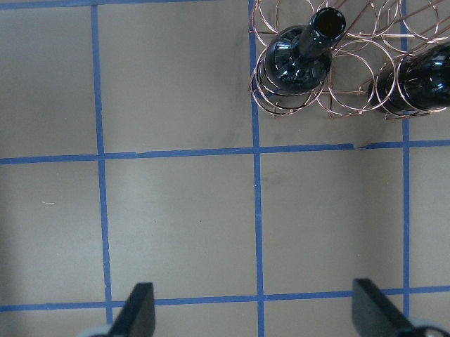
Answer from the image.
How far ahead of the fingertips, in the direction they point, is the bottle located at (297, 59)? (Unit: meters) About 0.17 m.
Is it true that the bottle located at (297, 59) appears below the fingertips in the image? No.
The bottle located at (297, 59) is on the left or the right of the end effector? Right, I think.
